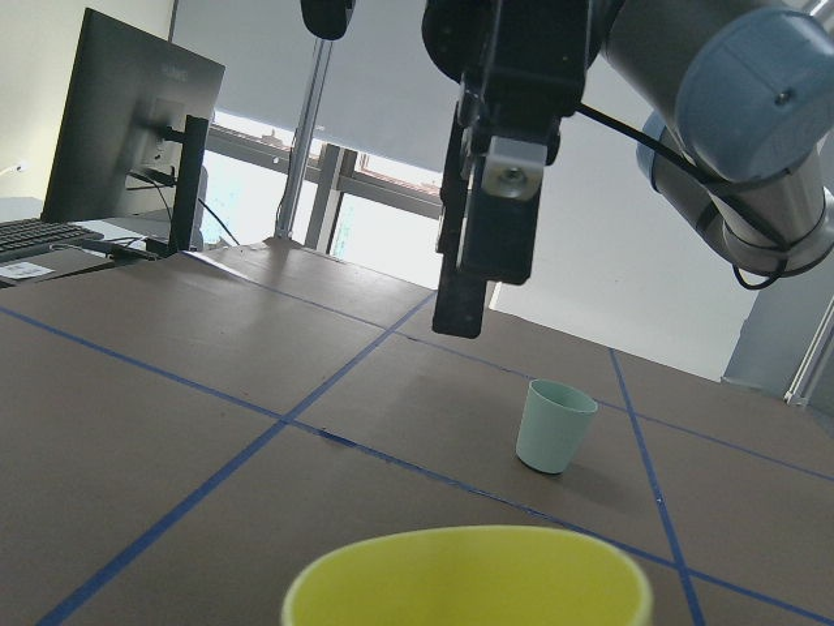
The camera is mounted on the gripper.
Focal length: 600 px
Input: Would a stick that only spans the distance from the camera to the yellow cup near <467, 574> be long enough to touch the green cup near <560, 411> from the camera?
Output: No
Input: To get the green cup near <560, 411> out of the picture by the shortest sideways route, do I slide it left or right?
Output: Right
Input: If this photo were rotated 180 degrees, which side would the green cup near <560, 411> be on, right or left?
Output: Left
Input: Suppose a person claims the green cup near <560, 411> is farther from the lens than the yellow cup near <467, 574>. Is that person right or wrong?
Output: Right
